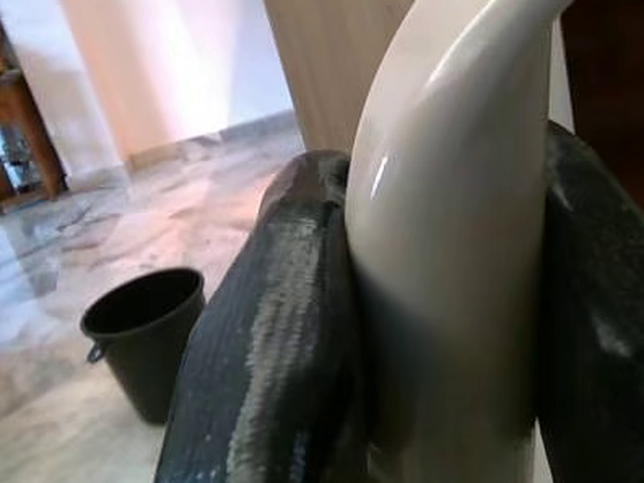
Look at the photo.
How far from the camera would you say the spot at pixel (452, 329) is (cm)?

6.6 cm

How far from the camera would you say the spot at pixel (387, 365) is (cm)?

7.2 cm

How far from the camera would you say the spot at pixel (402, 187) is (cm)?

6.1 cm

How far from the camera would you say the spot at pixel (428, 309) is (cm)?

6.6 cm

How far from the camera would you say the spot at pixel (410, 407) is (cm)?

7.3 cm

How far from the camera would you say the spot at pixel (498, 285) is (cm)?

6.4 cm

